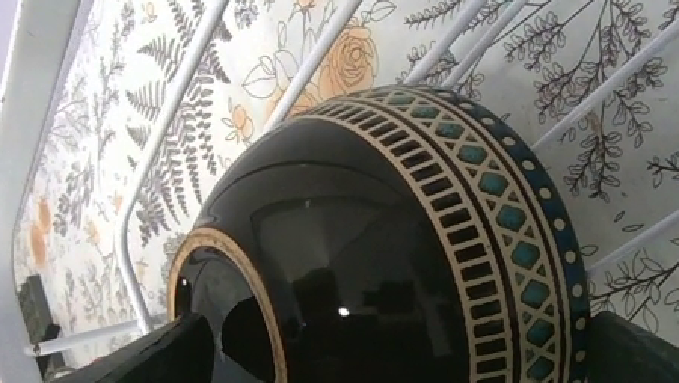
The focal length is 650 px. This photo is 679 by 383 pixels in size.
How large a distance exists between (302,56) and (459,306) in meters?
0.161

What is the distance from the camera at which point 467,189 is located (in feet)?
0.414

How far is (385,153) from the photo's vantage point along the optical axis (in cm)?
13.1

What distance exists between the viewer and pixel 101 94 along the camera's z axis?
0.420m

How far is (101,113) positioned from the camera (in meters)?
0.424

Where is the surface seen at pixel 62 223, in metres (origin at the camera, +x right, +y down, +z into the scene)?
(-0.206, 0.025, 0.509)

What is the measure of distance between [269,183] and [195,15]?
0.206 meters

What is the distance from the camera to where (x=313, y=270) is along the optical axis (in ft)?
0.406

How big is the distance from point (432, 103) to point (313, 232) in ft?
0.137

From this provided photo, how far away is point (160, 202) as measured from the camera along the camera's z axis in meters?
0.370

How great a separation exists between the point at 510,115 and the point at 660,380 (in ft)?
0.329

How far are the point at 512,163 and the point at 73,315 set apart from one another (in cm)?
46.0

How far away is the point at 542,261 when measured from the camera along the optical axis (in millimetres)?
126

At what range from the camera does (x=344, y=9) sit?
0.228 meters

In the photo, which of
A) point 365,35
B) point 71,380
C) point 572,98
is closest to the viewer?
point 71,380

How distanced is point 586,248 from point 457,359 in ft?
0.219

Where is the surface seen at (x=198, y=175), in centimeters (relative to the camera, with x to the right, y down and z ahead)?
(-6.9, -0.7, 33.3)

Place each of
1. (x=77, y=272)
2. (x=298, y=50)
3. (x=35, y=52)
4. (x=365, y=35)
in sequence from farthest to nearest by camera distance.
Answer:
(x=77, y=272)
(x=298, y=50)
(x=365, y=35)
(x=35, y=52)

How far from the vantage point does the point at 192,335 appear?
0.445ft

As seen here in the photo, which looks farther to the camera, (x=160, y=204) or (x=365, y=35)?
(x=160, y=204)

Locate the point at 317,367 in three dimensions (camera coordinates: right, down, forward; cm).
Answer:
(-0.4, 3.3, 12.2)

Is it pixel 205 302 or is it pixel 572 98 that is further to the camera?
pixel 572 98

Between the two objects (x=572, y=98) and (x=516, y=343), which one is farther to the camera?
(x=572, y=98)
